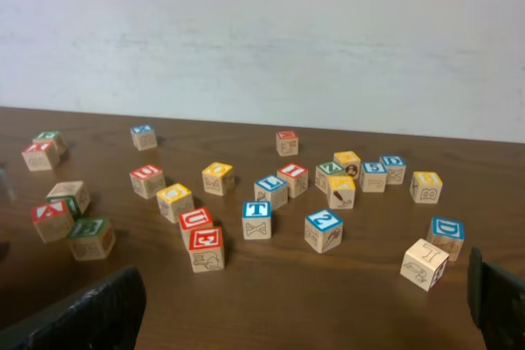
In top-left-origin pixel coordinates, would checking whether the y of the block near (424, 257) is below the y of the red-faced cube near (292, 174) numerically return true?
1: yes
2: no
2
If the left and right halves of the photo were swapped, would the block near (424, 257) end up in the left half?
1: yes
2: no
1
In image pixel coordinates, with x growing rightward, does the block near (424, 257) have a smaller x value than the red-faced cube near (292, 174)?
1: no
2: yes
1
